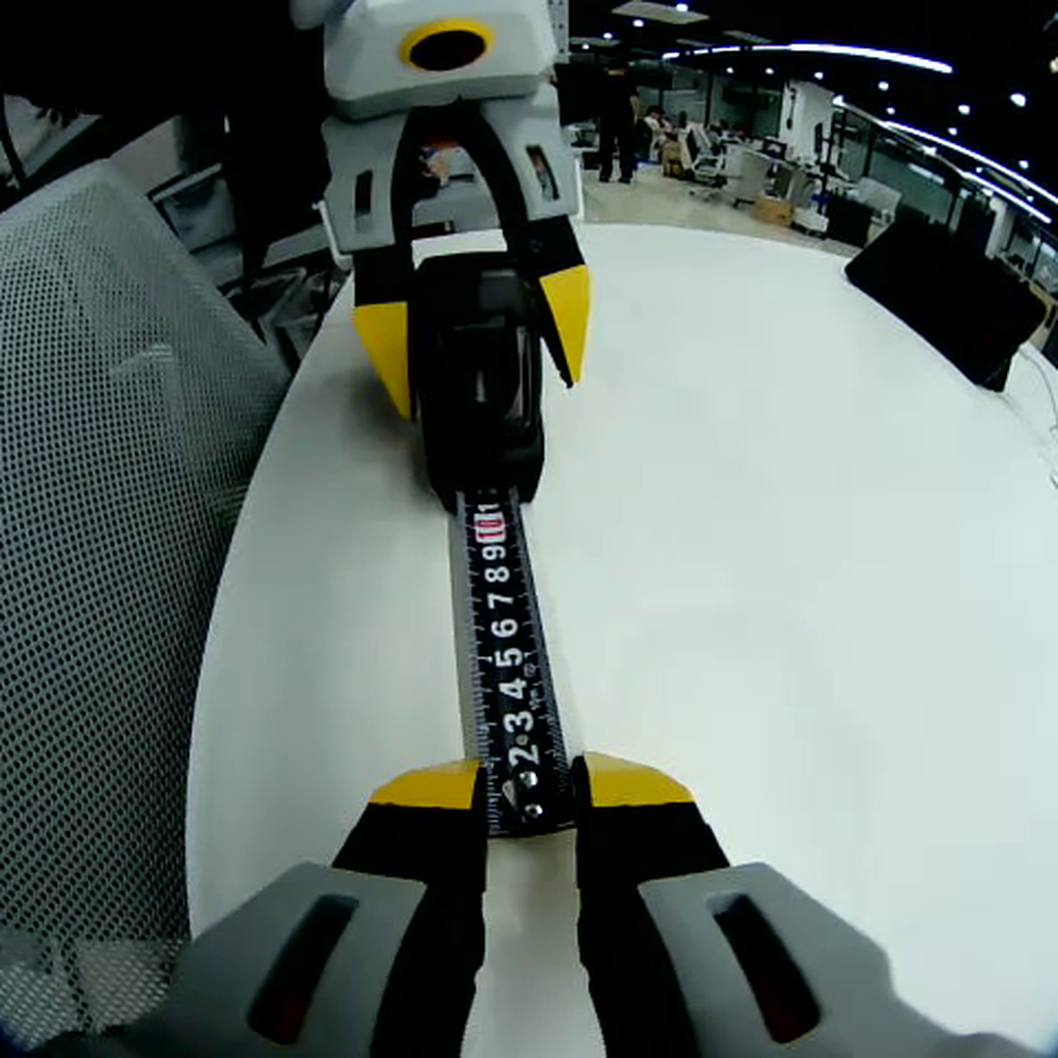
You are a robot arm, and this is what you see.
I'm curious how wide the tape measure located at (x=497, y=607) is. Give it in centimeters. It measures about 2.5 cm.
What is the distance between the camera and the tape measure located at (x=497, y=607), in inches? Somewhere near 5.8 in.
